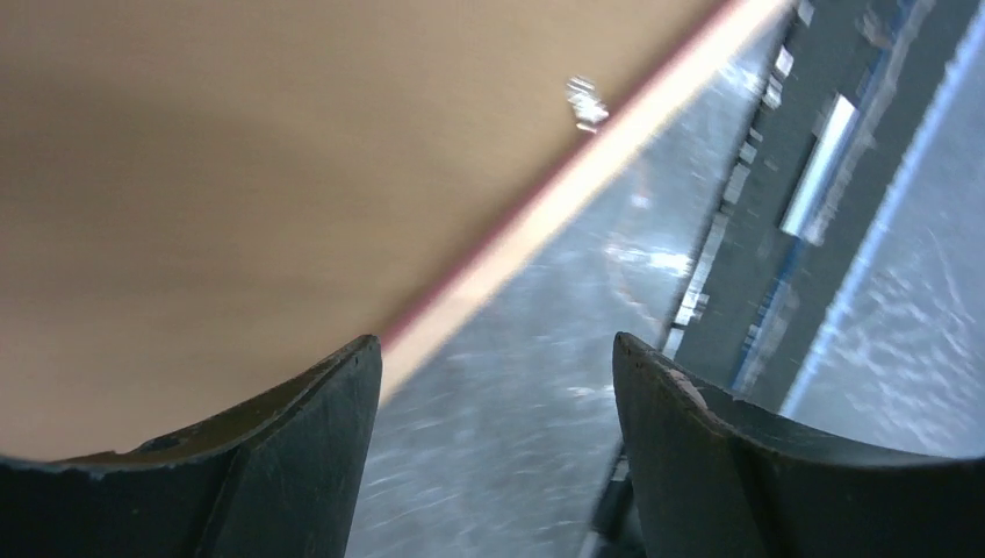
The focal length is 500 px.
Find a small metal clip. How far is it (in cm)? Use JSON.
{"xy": [589, 109], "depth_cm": 18.7}
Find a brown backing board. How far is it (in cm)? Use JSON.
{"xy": [268, 154], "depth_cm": 15.8}
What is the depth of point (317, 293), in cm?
18.4
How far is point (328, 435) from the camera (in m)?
0.101
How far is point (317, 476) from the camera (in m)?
0.095
